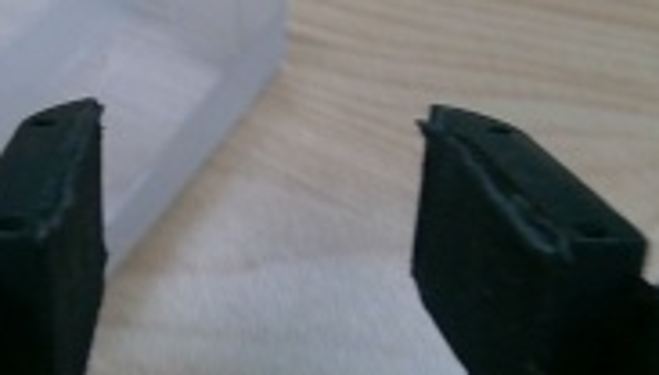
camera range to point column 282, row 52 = 17.8 centimetres
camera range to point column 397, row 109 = 17.4 centimetres
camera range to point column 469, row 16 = 18.9 centimetres
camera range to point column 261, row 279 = 15.1 centimetres
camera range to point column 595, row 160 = 17.3 centimetres
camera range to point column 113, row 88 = 16.9 centimetres
